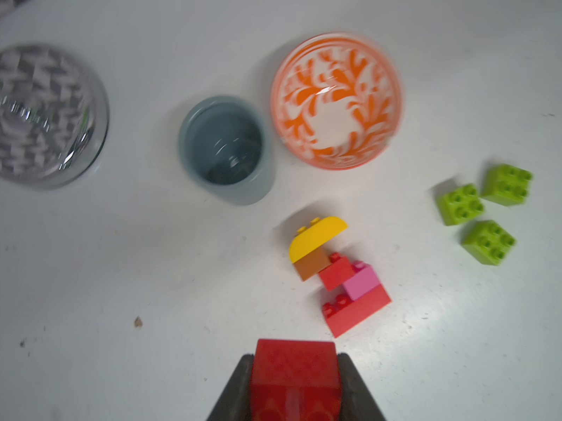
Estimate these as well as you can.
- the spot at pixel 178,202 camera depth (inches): 10.3
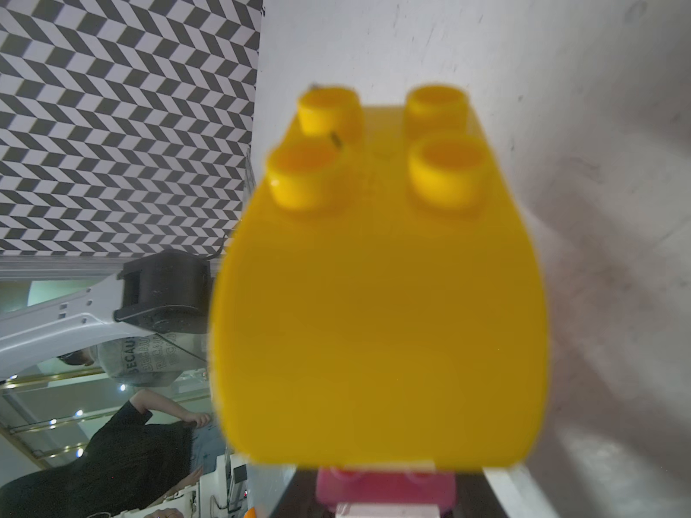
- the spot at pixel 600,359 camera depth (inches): 2.5
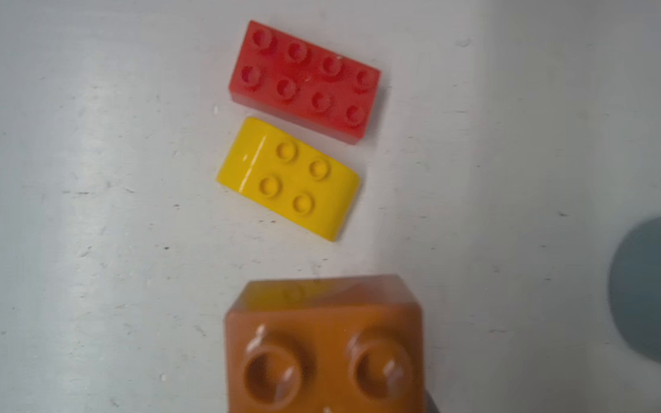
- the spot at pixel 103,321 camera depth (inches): 7.1
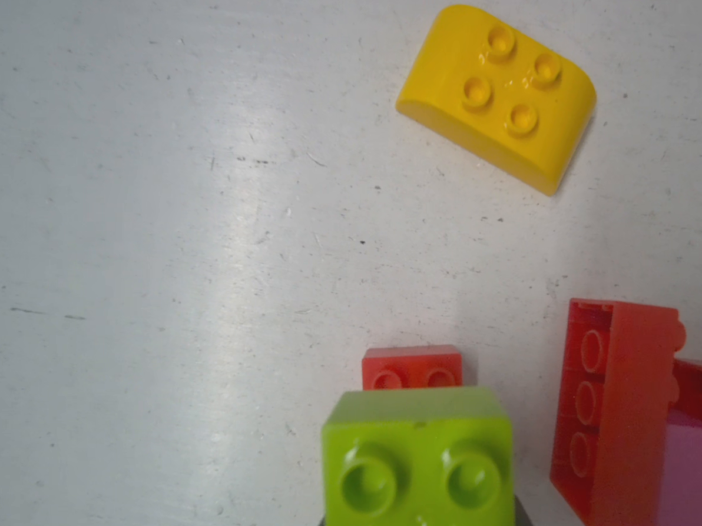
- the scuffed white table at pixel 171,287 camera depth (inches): 5.7
